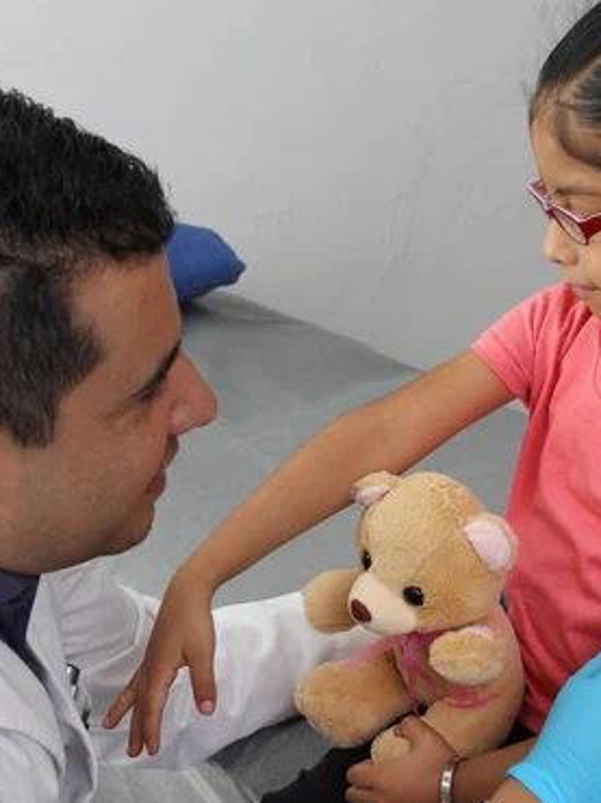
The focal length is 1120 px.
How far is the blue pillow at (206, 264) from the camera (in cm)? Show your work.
Edges: (185, 223), (185, 306)
Physical size ≈ 14.9 cm
Apparent size = 306 - 223 = 83 px
Depth = focal length · physical size / apparent size = 1120 · 14.9 / 83 = 201.1 cm
